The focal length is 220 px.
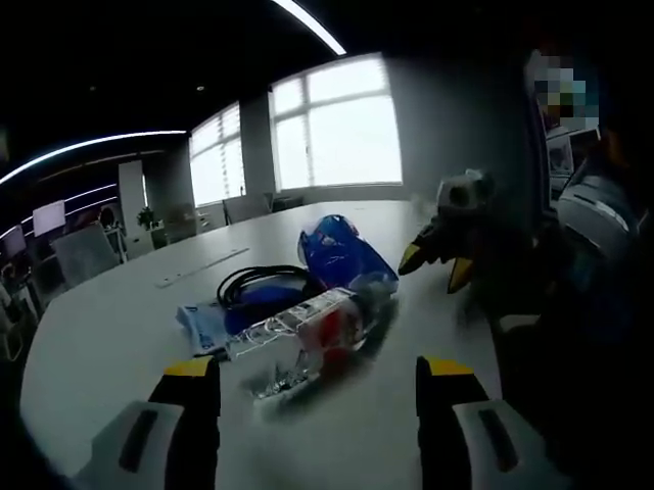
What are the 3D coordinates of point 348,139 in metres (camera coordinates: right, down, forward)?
(0.307, -1.460, 2.348)

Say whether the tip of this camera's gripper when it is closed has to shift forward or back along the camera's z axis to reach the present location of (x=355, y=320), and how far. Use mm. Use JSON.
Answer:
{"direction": "forward", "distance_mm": 57}

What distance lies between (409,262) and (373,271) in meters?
0.049

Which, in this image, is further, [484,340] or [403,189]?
[403,189]

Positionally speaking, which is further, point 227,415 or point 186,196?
point 186,196

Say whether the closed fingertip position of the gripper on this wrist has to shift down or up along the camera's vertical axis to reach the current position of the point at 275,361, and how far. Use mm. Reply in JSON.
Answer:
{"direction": "down", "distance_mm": 25}

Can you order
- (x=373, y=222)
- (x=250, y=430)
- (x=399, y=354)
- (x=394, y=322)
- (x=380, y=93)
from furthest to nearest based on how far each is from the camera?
(x=380, y=93) → (x=373, y=222) → (x=394, y=322) → (x=399, y=354) → (x=250, y=430)

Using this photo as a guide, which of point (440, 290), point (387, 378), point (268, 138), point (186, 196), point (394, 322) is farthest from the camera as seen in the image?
point (186, 196)

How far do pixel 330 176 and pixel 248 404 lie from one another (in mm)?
2766

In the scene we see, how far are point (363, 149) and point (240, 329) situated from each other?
256.9 centimetres

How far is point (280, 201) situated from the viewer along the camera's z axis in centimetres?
258.6

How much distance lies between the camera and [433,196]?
80.23 inches

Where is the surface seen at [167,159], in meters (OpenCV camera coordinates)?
(-4.060, -2.569, 4.081)

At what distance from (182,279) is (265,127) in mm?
3125

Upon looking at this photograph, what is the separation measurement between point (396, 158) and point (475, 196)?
2.279m

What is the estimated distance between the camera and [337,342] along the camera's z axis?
0.550ft

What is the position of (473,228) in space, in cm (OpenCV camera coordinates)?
(21.0, -4.3, 24.9)

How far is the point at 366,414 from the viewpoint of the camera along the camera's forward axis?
0.419ft

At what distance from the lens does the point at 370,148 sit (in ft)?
7.436

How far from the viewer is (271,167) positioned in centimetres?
292.1

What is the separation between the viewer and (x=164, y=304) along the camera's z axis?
30.8 cm

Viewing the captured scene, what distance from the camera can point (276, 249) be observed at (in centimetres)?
57.6

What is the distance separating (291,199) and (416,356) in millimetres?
2710

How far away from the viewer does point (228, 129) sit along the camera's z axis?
3.128 meters

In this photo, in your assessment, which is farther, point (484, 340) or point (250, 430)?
point (484, 340)

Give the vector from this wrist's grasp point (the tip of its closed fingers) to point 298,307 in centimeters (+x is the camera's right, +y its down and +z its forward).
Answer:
(-1.9, -0.9, 5.5)

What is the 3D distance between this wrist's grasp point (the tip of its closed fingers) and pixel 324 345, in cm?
4.1
